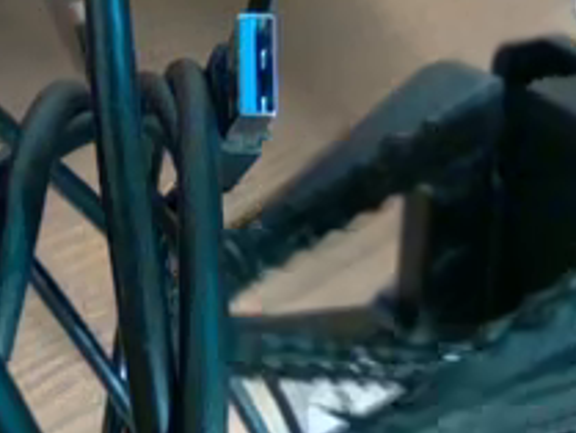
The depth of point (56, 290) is 11 inches.
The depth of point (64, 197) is 12 inches.
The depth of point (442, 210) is 7 inches.
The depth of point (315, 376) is 7 inches.
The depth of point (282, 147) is 16 inches.
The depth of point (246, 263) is 6 inches.
